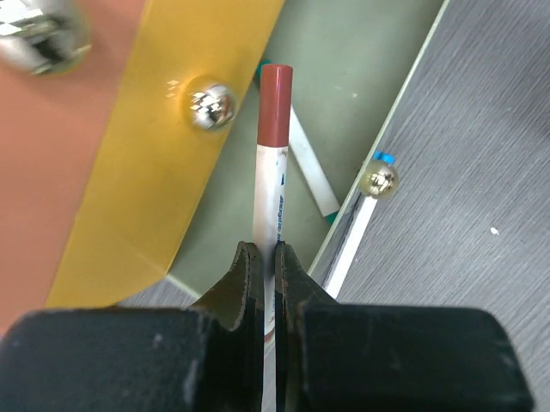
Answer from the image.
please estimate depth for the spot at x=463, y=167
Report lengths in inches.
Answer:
About 9.1 inches
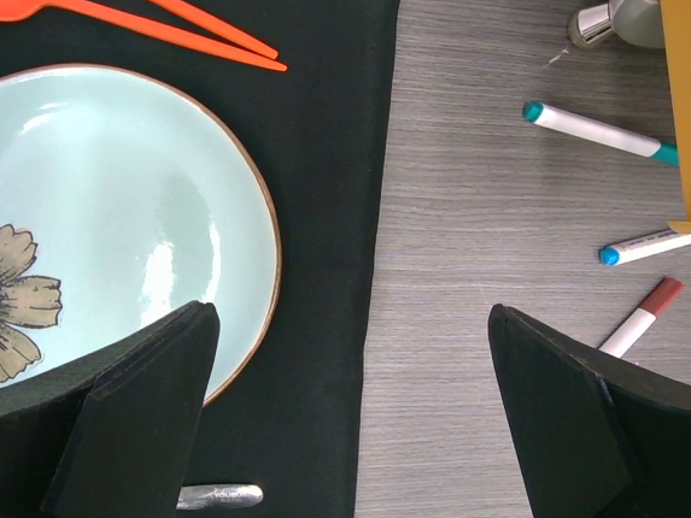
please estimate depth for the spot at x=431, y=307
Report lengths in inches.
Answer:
About 11.8 inches
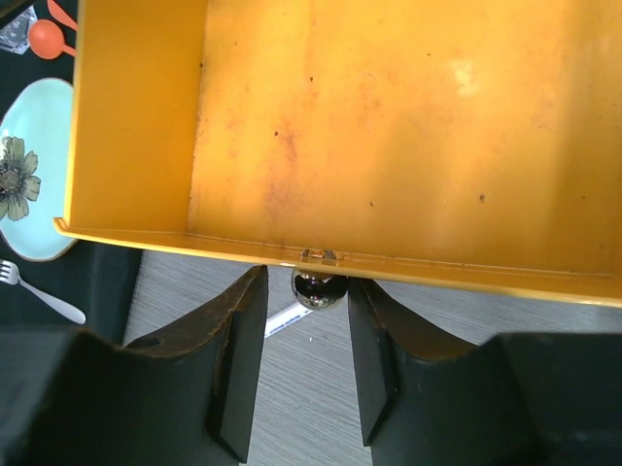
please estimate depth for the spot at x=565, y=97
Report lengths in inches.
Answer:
About 5.7 inches
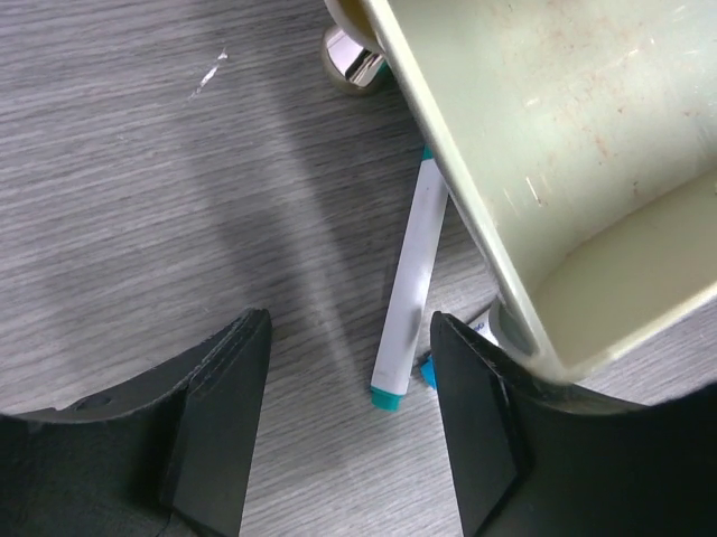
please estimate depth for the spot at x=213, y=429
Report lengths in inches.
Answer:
About 3.7 inches
